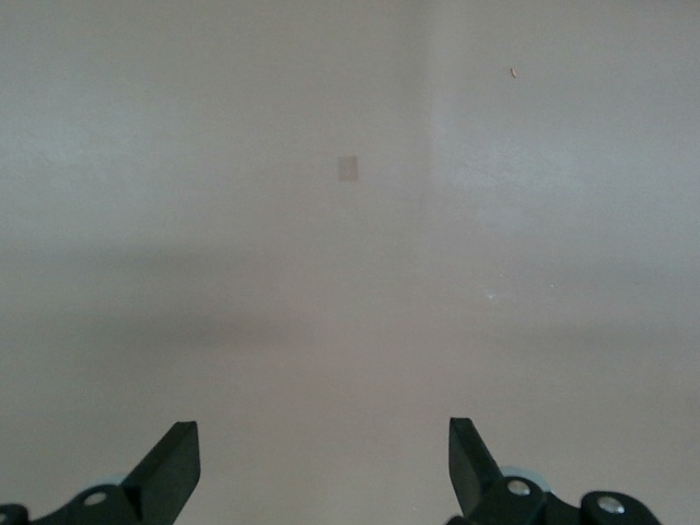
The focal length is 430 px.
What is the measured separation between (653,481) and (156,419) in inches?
27.75

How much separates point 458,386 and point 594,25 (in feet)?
1.547

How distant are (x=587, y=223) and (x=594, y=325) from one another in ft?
0.450

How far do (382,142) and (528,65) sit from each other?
19.5 centimetres

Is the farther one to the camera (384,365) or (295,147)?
(384,365)

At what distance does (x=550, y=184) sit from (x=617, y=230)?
0.357ft

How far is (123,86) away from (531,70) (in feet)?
1.562

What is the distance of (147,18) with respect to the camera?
47.2 centimetres

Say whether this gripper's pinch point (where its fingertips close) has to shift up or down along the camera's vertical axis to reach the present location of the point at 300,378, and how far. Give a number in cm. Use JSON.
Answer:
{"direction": "down", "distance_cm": 8.5}

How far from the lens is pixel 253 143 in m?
0.501

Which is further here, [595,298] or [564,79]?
[595,298]

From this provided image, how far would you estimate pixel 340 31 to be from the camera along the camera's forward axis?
48.2 centimetres

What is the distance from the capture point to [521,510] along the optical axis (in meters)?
0.096

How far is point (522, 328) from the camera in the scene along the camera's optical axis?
1.829 ft

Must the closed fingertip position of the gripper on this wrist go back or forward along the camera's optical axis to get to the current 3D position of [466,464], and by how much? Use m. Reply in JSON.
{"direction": "back", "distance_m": 0.039}

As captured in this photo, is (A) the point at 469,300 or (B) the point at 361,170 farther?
(A) the point at 469,300

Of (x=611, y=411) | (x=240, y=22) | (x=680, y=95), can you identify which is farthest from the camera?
(x=611, y=411)

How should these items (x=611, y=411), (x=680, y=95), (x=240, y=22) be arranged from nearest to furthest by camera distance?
1. (x=240, y=22)
2. (x=680, y=95)
3. (x=611, y=411)

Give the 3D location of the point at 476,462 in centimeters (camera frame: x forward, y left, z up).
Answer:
(11.8, -3.4, -5.5)

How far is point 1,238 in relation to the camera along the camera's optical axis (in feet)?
1.669

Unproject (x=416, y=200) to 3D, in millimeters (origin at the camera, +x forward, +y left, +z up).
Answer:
(521, -77, 82)

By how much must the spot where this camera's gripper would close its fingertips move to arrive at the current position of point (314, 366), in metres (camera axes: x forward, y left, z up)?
(0.392, 0.041, -0.068)

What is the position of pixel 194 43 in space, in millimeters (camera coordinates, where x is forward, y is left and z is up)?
(478, 181, 255)

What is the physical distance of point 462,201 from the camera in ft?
1.717

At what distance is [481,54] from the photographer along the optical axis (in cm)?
49.2

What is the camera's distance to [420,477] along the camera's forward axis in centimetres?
59.3

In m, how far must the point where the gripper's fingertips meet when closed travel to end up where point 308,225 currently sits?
0.377
